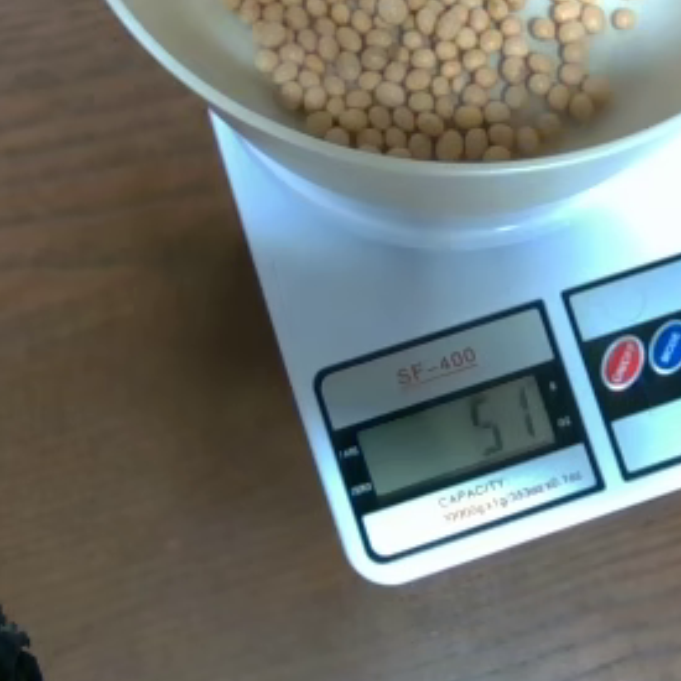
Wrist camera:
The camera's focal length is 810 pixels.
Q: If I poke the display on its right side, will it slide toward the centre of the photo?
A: Yes.
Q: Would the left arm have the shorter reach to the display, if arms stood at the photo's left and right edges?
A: No.
